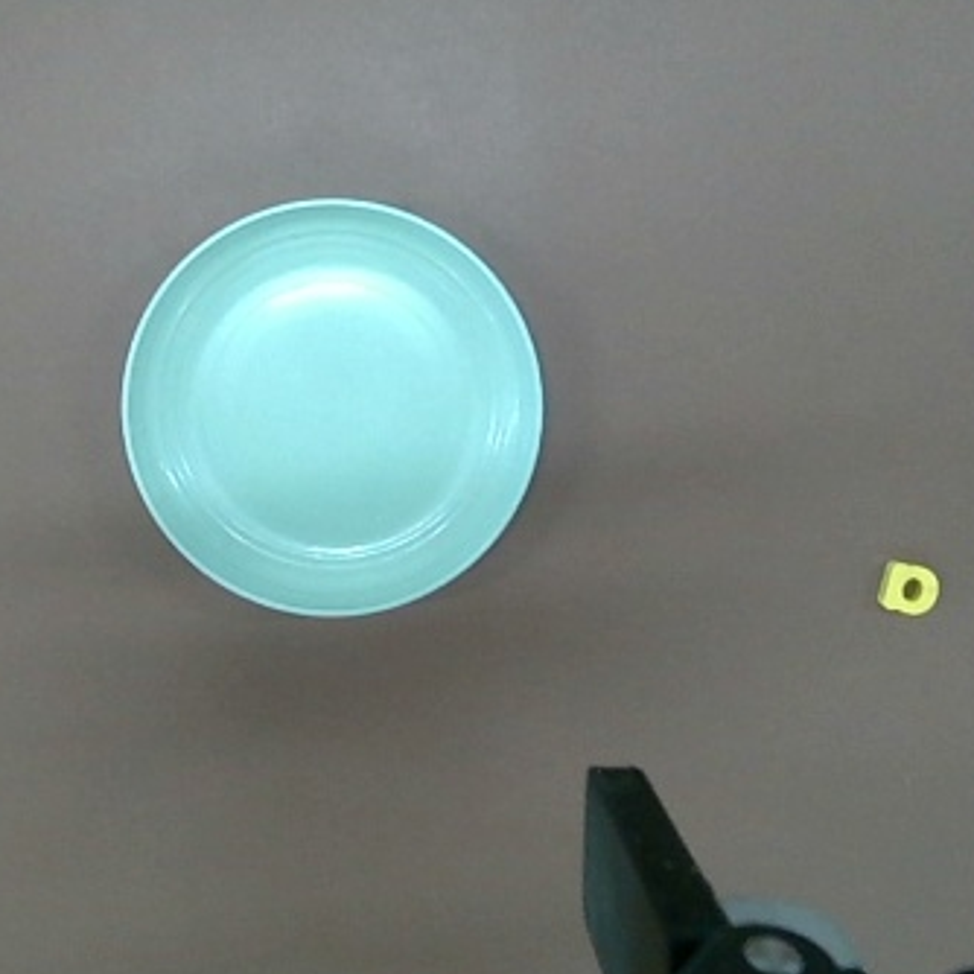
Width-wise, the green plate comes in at 8 inches.
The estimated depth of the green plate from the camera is 21 inches.
